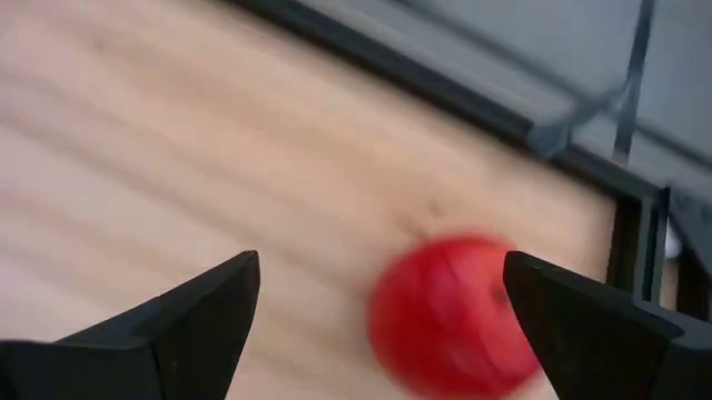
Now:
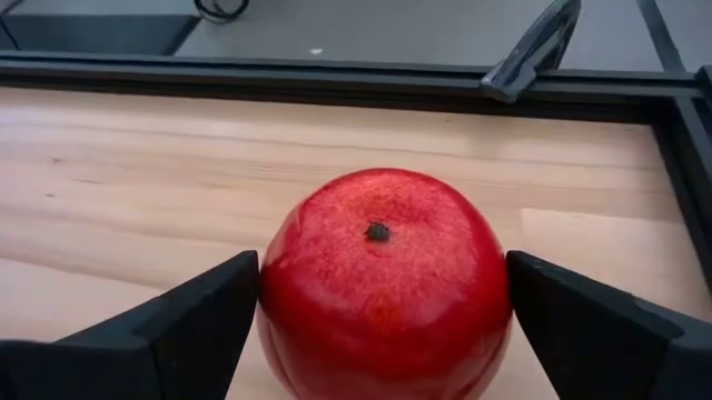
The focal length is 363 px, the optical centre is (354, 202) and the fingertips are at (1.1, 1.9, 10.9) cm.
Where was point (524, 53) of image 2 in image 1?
[566, 127]
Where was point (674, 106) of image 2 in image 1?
[639, 206]
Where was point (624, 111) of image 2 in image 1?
[606, 191]
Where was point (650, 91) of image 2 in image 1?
[630, 190]
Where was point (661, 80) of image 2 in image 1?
[640, 184]
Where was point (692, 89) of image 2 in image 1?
[654, 201]
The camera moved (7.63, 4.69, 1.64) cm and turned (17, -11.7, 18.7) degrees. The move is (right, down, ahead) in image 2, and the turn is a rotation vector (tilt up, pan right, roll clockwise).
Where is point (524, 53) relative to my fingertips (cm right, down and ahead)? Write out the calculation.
In image 1: (566, 127)
Lens distortion: small
With the camera's turn undone = (566, 127) rotated by (-17, 11.7, -18.7) degrees = (642, 148)
Disparity in x = 642 - 524 = 118 px
Pixels from centre = 642 - 354 = 288 px
Depth = (focal length * move right - pixels from centre * move ahead) / disparity = (363 * 7.63 - 288 * 1.64) / 118 = (2769.69 - 472.32) / 118 = 2297.37 / 118 = 19.5 cm
Right of the camera = (x - centre x) * depth / focal length = (524 - 354) * 19.5 / 363 = 9.1 cm
Down from the camera = (y - centre y) * depth / focal length = (53 - 202) * 19.5 / 363 = -8.0 cm
From the fingertips = (right, down, depth) - fingertips = (9.1, -8.0, 19.5) - (1.1, 1.9, 10.9) = (8.0, -9.9, 8.6) cm
Would the fingertips close on that exact spot? no
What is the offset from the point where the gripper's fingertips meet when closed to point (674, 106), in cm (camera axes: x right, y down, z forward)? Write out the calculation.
In image 1: (639, 206)
Lens distortion: small
With the camera's turn undone = (639, 206) rotated by (-17, 11.7, -18.7) degrees = (788, 199)
Disparity in x = 788 - 674 = 114 px
Pixels from centre = 788 - 354 = 434 px
Depth = (focal length * move right - pixels from centre * move ahead) / disparity = (363 * 7.63 - 434 * 1.64) / 114 = (2769.69 - 711.76) / 114 = 2057.93 / 114 = 18.1 cm
Right of the camera ~ 16.2 cm
Down from the camera ~ -4.9 cm
From the fingertips = (right, down, depth) - fingertips = (16.2, -4.9, 18.1) - (1.1, 1.9, 10.9) = (15.1, -6.8, 7.2) cm
Would the fingertips close on that exact spot? no
